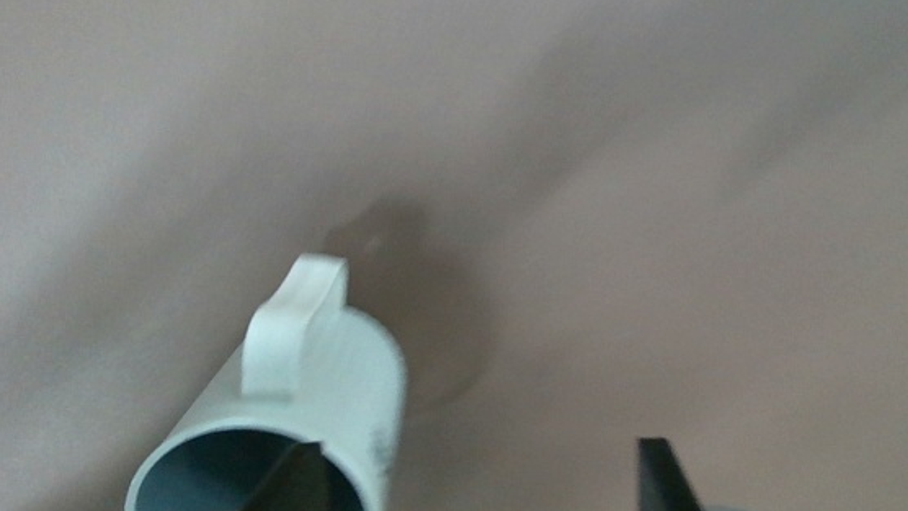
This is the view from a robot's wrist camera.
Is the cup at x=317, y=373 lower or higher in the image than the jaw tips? Higher
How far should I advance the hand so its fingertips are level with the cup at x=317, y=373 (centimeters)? 4.1 centimeters
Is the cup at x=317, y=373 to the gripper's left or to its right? Left
